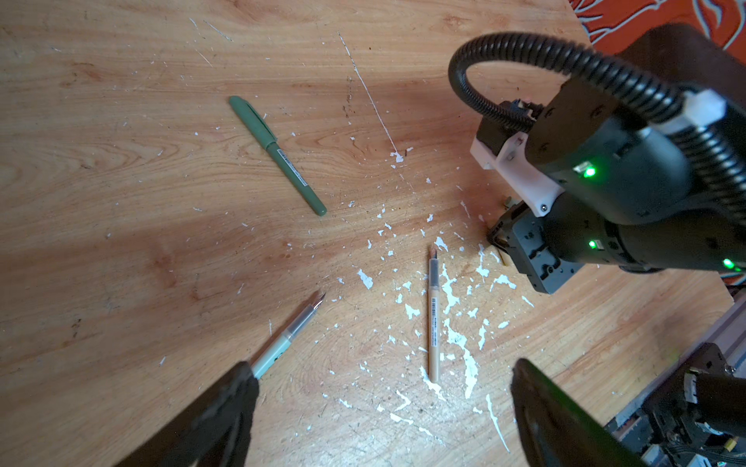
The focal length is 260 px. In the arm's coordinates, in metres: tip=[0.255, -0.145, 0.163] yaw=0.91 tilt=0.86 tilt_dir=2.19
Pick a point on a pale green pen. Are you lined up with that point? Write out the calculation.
Pale green pen: pixel (288, 336)
Where the gripper would land if it went straight down: (321, 346)
Gap right in the image ≈ -0.030 m
Gap up in the image ≈ 0.009 m
Image right, in the arm's axes = (cos(yaw), sin(yaw)) = (cos(0.91), sin(0.91)) = (0.614, 0.790)
Image up, in the arm's axes = (-sin(yaw), cos(yaw)) = (-0.790, 0.614)
Move = gap right · image right + gap up · image up = -0.030 · (0.614, 0.790) + 0.009 · (-0.790, 0.614) = (-0.026, -0.018) m
Target = tip + move = (0.255, -0.145) + (-0.026, -0.018) = (0.229, -0.163) m
Length of the move = √((-0.026)² + (-0.018)²) = 0.032 m
Lined up (within 0.02 m)? 0.032 ≥ 0.02, so no
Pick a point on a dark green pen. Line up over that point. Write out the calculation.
Dark green pen: pixel (279, 155)
Where the gripper would land if it went straight down: (321, 346)
Gap right in the image ≈ -0.055 m
Gap up in the image ≈ 0.161 m
Image right, in the arm's axes = (cos(yaw), sin(yaw)) = (cos(0.91), sin(0.91)) = (0.614, 0.790)
Image up, in the arm's axes = (-sin(yaw), cos(yaw)) = (-0.790, 0.614)
Move = gap right · image right + gap up · image up = -0.055 · (0.614, 0.790) + 0.161 · (-0.790, 0.614) = (-0.161, 0.055) m
Target = tip + move = (0.255, -0.145) + (-0.161, 0.055) = (0.094, -0.090) m
Length of the move = √((-0.161)² + 0.055²) = 0.170 m
Lined up before the move (within 0.02 m)? 0.170 ≥ 0.02, so no
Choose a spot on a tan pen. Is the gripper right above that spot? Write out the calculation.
Tan pen: pixel (433, 319)
Where the gripper would land if it went straight down: (321, 346)
Gap right in the image ≈ 0.106 m
Gap up in the image ≈ 0.022 m
Image right, in the arm's axes = (cos(yaw), sin(yaw)) = (cos(0.91), sin(0.91)) = (0.614, 0.790)
Image up, in the arm's axes = (-sin(yaw), cos(yaw)) = (-0.790, 0.614)
Move = gap right · image right + gap up · image up = 0.106 · (0.614, 0.790) + 0.022 · (-0.790, 0.614) = (0.048, 0.097) m
Target = tip + move = (0.255, -0.145) + (0.048, 0.097) = (0.303, -0.048) m
Length of the move = √(0.048² + 0.097²) = 0.108 m
Lined up (within 0.02 m)? 0.108 ≥ 0.02, so no
